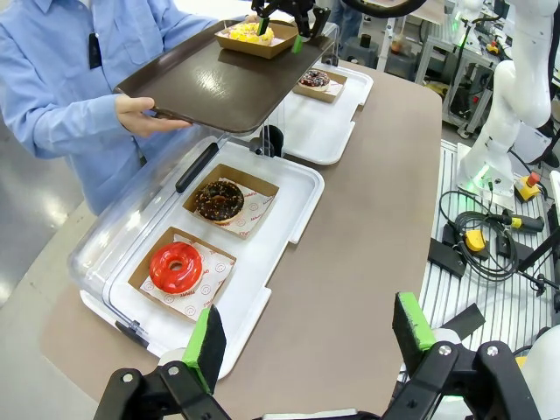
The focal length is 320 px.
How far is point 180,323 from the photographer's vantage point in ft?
1.553

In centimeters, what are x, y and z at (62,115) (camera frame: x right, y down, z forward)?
(-36.5, -16.8, 42.9)

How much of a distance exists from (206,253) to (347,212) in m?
0.287

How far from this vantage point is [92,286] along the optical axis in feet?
1.097

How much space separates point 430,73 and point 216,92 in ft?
8.964

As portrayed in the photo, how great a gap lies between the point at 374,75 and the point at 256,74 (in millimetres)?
605

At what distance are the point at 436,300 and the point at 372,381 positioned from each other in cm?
33.1

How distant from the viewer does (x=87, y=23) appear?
1.566 ft

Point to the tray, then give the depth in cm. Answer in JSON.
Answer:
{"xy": [210, 83], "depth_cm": 51.8}

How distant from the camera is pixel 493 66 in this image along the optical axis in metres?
1.700

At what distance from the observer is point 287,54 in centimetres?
58.7

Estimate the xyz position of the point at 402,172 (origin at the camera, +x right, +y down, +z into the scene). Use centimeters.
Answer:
(29.1, -9.7, 70.2)

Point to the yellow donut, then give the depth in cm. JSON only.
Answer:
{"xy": [249, 33], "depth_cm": 56.7}

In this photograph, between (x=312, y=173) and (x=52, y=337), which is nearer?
(x=52, y=337)

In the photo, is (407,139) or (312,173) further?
(407,139)

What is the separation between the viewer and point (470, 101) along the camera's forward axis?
2.278 metres

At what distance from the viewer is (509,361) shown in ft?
0.243

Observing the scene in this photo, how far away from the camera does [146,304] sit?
487 mm

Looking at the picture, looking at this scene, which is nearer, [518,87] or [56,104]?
[56,104]
